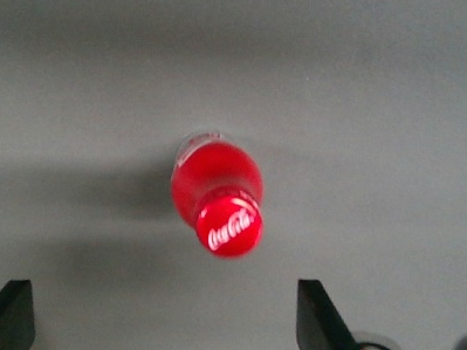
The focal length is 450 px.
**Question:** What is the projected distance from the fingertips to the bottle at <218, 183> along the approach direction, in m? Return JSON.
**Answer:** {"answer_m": 0.049}

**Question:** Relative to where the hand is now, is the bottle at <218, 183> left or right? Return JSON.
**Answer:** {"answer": "right"}

